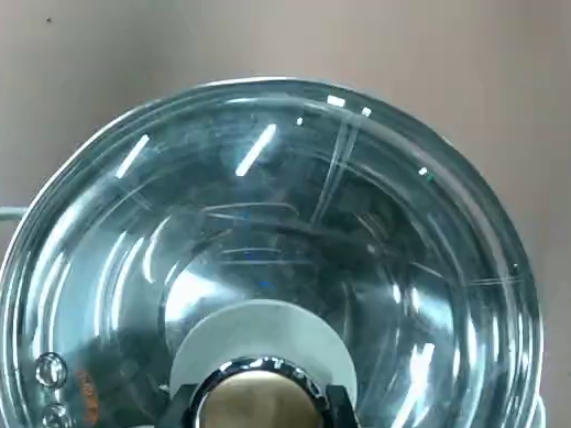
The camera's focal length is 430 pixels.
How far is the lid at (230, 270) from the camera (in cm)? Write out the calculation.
Actual size ≈ 22.2 cm
Edges: (5, 262), (533, 281)
Size in the image = √((533 - 5)² + (281 - 262)²) = 528 px
Distance from the camera = focal length × actual size / size in the image = 430 × 22.2 / 528 = 18.1 cm
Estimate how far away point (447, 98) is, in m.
0.324
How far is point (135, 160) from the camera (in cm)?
18.1
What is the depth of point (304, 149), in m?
0.185
